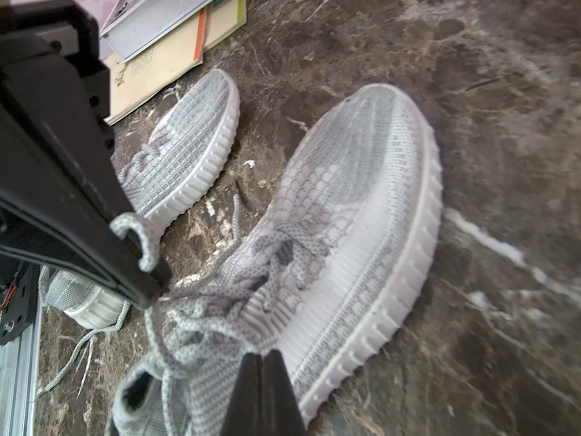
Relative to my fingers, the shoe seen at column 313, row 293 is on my right.
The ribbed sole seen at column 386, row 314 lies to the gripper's right.
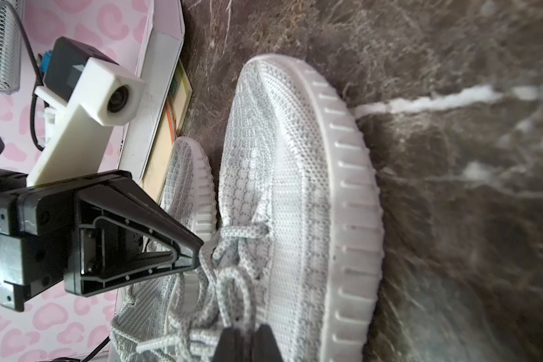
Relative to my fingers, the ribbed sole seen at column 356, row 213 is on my right.
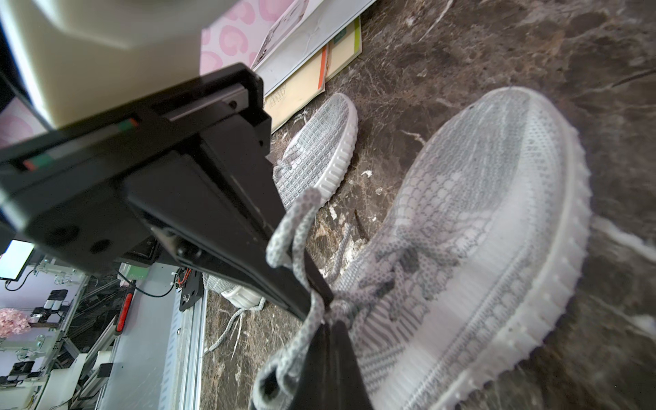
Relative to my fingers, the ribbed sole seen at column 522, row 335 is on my right.
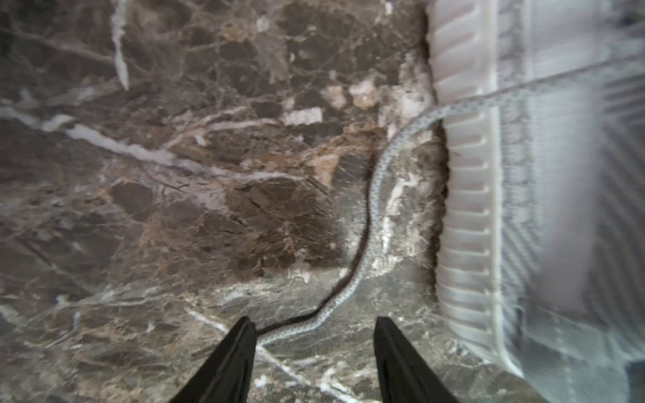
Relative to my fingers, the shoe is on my right.
